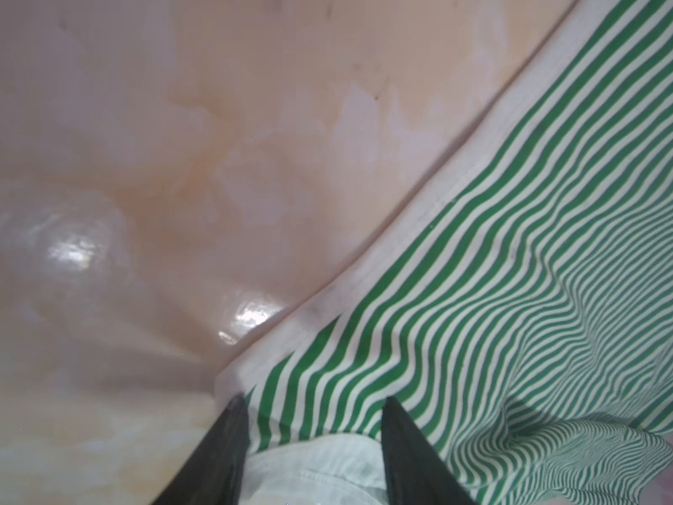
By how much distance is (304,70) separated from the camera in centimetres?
7.0

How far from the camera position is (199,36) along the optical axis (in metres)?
0.059

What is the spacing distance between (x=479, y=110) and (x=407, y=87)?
30 mm

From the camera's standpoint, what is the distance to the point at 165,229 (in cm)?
7.0

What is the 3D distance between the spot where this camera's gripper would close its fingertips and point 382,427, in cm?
2.3

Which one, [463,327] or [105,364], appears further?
[463,327]

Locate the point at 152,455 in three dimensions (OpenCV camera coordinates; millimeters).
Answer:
(-65, 67, 95)

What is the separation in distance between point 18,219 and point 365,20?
0.303 ft

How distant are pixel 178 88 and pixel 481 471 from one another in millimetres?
244

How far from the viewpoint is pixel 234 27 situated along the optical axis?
61mm

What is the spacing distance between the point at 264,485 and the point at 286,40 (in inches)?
5.76

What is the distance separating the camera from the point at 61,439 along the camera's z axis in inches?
3.12

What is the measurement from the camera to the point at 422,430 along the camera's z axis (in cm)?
15.3

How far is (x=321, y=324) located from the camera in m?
0.102

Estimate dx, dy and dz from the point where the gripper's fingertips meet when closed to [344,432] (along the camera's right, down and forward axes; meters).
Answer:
(0.011, 0.023, 0.031)

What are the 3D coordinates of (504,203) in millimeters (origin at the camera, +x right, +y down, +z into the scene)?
(66, -18, 118)

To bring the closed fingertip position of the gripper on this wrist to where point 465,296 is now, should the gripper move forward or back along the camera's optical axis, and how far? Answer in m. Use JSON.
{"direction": "forward", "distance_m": 0.036}

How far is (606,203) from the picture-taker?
14.9 cm

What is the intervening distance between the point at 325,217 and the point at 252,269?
0.089ft

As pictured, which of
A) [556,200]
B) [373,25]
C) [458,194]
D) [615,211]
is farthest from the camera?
[615,211]

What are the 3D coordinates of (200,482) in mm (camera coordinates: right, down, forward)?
(-30, 47, 59)

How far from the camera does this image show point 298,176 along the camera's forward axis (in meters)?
0.080

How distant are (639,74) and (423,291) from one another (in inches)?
4.56

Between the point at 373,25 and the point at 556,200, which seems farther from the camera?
the point at 556,200

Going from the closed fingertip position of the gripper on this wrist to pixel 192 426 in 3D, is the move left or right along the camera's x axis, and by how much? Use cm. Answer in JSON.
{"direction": "left", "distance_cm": 4.3}

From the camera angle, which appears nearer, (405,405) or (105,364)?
(105,364)

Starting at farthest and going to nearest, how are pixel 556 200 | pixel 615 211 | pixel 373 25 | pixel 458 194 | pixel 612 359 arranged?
pixel 612 359 > pixel 615 211 > pixel 556 200 > pixel 458 194 > pixel 373 25
